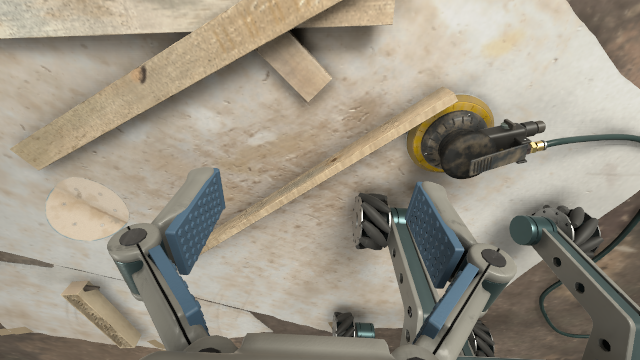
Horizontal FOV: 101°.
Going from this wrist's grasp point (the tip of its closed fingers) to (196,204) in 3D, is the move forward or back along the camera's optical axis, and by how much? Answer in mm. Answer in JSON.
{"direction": "back", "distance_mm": 30}

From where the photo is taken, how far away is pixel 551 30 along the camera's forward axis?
14.94 inches

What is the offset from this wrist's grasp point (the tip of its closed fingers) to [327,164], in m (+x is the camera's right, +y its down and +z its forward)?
(0.015, -0.035, 0.340)

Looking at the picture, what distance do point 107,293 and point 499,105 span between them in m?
1.066

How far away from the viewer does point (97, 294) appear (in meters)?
0.744

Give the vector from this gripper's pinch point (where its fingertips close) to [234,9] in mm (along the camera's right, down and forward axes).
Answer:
(-106, -220, 193)

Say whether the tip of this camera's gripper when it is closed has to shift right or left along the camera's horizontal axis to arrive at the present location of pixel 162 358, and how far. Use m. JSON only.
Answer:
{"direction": "left", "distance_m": 0.028}

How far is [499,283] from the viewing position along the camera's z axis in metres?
0.087

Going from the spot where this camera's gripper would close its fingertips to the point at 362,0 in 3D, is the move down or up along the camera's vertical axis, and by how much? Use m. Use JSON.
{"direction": "up", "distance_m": 0.233}

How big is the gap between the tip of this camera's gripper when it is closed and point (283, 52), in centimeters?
32.0

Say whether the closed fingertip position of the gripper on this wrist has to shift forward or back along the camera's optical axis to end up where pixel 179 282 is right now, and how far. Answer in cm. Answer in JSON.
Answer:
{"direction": "back", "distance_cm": 6.0}

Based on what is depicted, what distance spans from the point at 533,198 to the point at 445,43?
0.389 m

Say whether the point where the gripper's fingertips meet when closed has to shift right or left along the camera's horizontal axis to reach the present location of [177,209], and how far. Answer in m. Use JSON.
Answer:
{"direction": "left", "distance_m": 0.053}

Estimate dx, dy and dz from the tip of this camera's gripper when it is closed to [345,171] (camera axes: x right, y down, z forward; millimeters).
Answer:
(51, -24, 381)

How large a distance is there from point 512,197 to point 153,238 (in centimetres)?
65.0

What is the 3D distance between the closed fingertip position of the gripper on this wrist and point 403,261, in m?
0.329

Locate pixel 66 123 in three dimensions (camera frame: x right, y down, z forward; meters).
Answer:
(-0.423, -0.094, 0.439)

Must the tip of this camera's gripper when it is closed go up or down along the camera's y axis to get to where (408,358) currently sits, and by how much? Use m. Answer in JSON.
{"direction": "down", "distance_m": 0.035}

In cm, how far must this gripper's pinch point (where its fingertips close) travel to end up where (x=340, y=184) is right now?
40.1

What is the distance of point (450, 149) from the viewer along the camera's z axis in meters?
0.394
